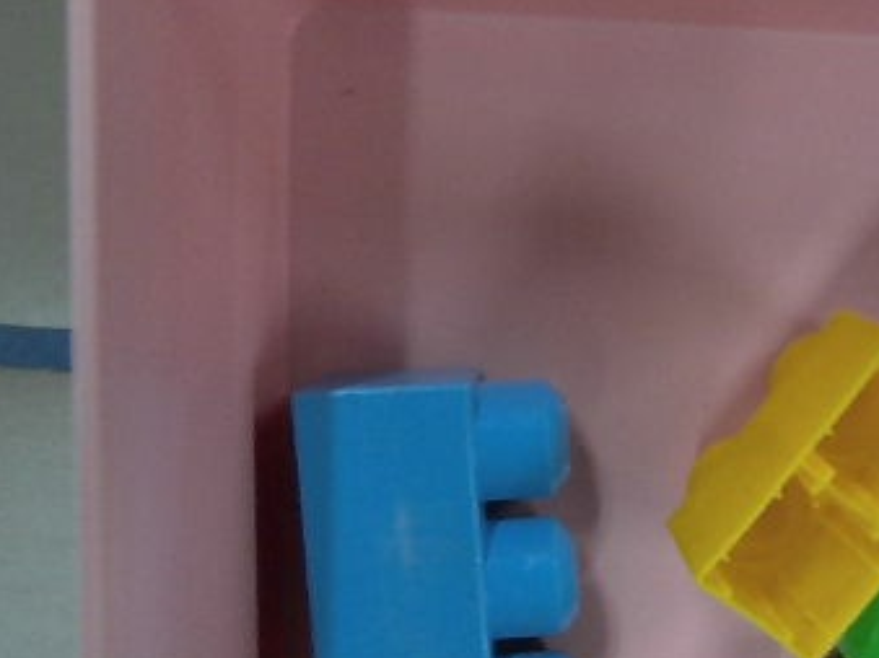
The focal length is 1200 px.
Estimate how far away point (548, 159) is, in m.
0.29
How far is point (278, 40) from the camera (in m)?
0.28
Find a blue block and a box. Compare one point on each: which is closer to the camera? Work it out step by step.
Blue block: pixel (418, 578), depth ≈ 26.6 cm
Box: pixel (587, 107), depth ≈ 29.4 cm
Depths: 26.6 < 29.4
Closer: blue block
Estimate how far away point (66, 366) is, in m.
0.29
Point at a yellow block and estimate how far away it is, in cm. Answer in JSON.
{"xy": [805, 509], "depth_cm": 27.3}
